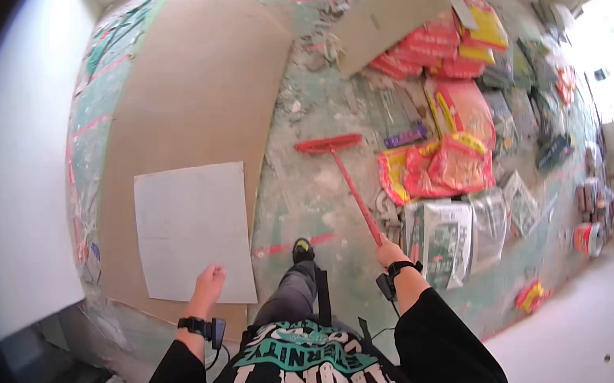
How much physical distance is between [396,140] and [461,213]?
55.9cm

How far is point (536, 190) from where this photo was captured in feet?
4.648

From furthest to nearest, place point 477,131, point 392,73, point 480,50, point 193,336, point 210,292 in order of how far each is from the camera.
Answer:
point 392,73 → point 477,131 → point 480,50 → point 210,292 → point 193,336

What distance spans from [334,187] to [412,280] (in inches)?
37.95

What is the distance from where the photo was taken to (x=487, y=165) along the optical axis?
4.170 ft

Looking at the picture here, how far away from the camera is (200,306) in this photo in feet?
1.452

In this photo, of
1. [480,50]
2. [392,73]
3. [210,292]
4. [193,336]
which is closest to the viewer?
[193,336]

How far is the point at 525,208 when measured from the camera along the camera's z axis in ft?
4.141

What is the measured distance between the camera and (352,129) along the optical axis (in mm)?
1371

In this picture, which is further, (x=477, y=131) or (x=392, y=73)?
(x=392, y=73)

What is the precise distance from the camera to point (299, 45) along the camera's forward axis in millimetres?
1397

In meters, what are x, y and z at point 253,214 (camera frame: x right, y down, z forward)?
(-0.296, 0.127, 1.330)

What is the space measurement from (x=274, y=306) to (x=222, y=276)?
8.55 inches

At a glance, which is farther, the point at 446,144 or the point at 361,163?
the point at 361,163

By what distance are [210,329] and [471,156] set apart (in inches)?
59.44

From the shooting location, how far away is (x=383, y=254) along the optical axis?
595 millimetres

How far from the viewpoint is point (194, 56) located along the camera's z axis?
1.393m

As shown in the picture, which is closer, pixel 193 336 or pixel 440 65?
pixel 193 336

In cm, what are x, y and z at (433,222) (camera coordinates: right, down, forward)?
(59.2, 14.8, 103.6)

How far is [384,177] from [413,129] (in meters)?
0.374

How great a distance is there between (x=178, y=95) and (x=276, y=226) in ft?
3.568

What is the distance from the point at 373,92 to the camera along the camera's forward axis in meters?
1.408

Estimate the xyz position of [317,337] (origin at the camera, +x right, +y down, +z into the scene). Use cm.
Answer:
(1.2, 26.2, 38.5)
